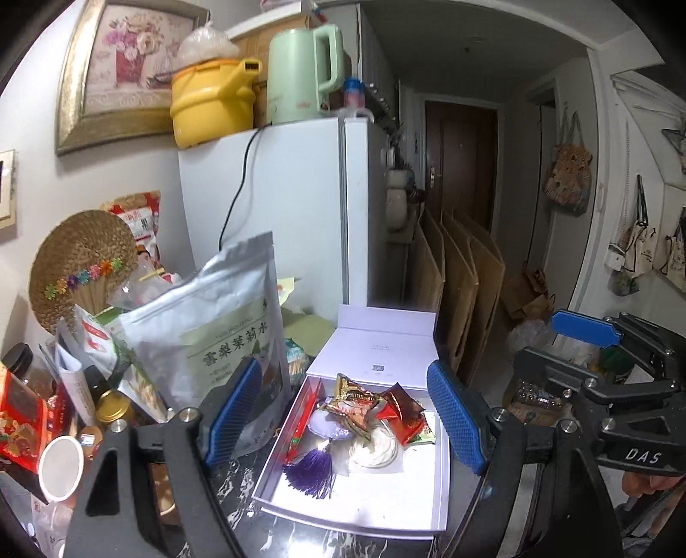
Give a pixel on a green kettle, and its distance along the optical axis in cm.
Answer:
[305,73], 41.1 cm

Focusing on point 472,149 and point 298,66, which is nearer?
point 298,66

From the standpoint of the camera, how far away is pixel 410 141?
2.51 m

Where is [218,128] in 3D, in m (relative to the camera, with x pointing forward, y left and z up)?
(0.471, 0.283, 0.369)

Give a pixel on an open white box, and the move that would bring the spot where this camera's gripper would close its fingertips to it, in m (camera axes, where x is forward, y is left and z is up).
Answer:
(437, 494), offset (0.111, -0.122, -0.222)

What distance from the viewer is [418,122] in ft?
8.22

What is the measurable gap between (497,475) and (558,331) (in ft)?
0.50

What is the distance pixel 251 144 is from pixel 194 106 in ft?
0.60

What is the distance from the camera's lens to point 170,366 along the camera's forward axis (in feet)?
0.70

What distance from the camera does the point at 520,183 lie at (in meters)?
2.13

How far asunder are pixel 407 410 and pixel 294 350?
0.24 metres

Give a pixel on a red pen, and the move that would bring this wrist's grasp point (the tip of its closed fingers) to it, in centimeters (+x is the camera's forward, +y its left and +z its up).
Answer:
(302, 423), offset (19.0, 5.2, -14.4)

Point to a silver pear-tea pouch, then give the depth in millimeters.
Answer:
(223, 339), 261 millimeters

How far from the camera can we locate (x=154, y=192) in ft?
1.54

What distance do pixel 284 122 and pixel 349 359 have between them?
48.3 cm

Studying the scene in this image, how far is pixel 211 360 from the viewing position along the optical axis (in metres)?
0.25

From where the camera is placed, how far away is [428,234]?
0.96 metres

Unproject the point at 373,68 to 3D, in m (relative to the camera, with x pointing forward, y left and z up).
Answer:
(1.016, -0.168, 1.169)

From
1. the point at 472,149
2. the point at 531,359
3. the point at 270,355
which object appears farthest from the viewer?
the point at 472,149

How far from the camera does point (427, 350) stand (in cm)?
49.5

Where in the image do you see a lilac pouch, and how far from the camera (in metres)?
(326, 429), 0.311 metres

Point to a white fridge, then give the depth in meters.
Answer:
[283, 215], 0.545 meters

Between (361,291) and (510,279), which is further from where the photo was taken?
(510,279)
